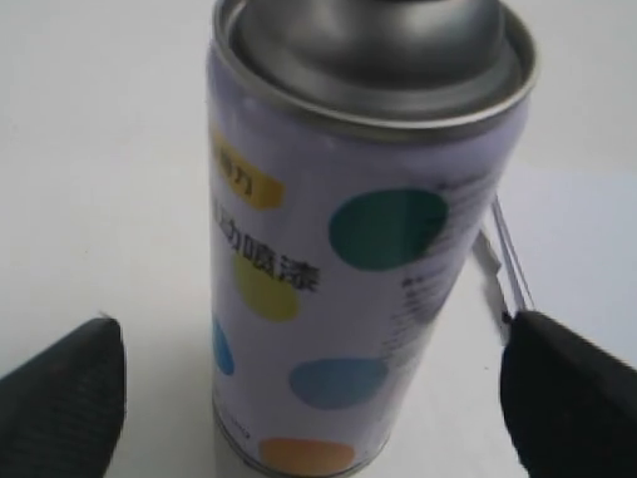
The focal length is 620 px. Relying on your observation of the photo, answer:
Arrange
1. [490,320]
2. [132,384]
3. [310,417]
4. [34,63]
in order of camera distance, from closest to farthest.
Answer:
[310,417], [132,384], [490,320], [34,63]

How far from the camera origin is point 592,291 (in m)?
0.24

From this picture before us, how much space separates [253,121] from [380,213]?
0.081 feet

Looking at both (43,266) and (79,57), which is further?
(79,57)

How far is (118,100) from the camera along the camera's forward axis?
11.44 inches

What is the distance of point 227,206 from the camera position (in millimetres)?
114

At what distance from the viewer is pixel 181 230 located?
0.24 m

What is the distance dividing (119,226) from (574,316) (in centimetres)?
17.6

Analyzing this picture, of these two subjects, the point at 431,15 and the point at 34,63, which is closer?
the point at 431,15

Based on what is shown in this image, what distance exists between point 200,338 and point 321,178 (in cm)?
13.0

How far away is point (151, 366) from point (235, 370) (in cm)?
6.1

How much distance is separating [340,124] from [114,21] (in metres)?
0.29

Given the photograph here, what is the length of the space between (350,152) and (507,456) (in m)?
0.14

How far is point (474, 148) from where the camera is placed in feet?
0.31

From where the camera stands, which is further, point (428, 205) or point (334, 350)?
point (334, 350)

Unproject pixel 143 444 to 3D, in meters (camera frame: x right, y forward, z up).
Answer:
(-0.052, 0.184, -0.060)

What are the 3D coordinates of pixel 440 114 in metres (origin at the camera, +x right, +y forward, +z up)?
(0.018, 0.089, 0.018)

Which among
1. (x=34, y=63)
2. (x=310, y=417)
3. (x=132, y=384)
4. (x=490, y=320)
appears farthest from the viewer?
(x=34, y=63)

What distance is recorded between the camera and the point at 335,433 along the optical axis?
0.16 meters

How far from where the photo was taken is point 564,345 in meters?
0.10

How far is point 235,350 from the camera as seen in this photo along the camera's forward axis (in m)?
0.14

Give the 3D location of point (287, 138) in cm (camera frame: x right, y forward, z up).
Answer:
(-0.5, 9.2, 1.5)

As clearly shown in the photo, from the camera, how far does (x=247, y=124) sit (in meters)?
0.10
